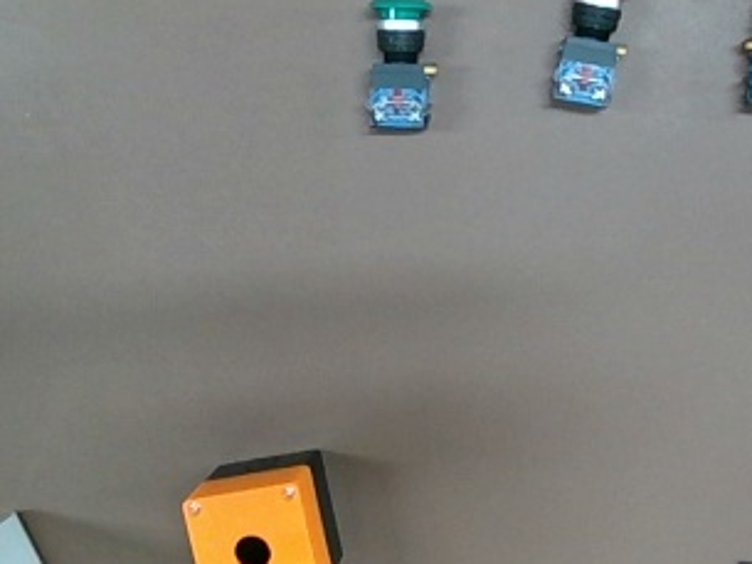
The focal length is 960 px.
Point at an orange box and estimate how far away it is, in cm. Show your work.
Pixel: (257, 520)
Endpoints: (193, 551), (333, 523)
Span in pixels = sqrt((333 - 193)^2 + (551 - 523)^2) = 143 px
Real span ≈ 8.6 cm
Distance = focal length * real span / span in pixels = 960 * 8.6 / 143 = 57.7 cm
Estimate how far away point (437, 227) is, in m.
0.616
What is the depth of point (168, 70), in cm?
60.7
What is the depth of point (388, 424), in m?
0.633
